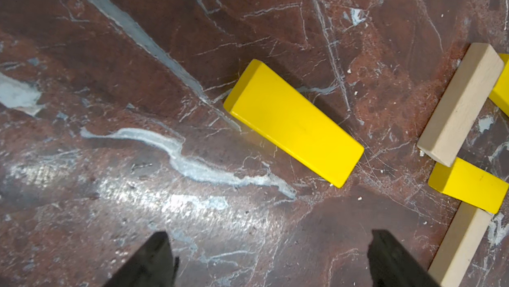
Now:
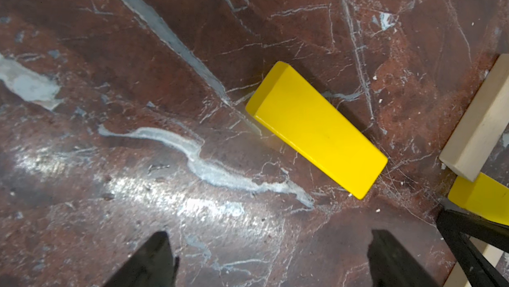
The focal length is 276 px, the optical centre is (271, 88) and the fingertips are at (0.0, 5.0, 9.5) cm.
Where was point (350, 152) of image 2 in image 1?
[328, 144]
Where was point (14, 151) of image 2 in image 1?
out of view
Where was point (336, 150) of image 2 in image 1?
[314, 143]
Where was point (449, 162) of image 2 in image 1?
[426, 149]
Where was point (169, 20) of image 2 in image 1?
[144, 25]
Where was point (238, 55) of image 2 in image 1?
[214, 55]
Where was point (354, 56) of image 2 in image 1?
[328, 52]
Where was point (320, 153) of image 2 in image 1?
[299, 146]
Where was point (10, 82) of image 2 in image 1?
out of view
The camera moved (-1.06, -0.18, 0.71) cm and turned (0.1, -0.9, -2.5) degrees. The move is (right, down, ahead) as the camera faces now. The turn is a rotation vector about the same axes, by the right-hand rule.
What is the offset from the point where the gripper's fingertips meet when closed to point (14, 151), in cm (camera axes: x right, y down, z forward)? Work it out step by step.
In image 1: out of view, so can't triangulate
Estimated depth ≈ 11.3 cm
Right of the camera ≈ -10.6 cm
Down from the camera ≈ 2.4 cm
Offset = (right, down, depth) - fingertips = (-10.6, 2.4, 11.3) - (0.0, 5.0, 9.5) = (-10.6, -2.6, 1.8) cm
Between the fingers? no
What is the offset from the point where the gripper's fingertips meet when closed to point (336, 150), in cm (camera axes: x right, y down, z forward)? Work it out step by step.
In image 1: (314, 143)
Lens distortion: small
With the camera's turn undone = (314, 143) rotated by (-0.1, 0.9, 2.5) degrees = (316, 146)
Parallax in x = 316 - 336 = -20 px
Pixels from centre = 316 - 271 = 45 px
Depth = (focal length · move right - pixels from centre · move ahead) / parallax = (276 · (-1.06) - 45 · 0.71) / (-20) = (-292.56 - 31.95) / (-20) = -324.51 / (-20) = 16.2 cm
Right of the camera ≈ 3.8 cm
Down from the camera ≈ 3.4 cm
Offset = (right, down, depth) - fingertips = (3.8, 3.4, 16.2) - (0.0, 5.0, 9.5) = (3.8, -1.6, 6.7) cm
Between the fingers? no
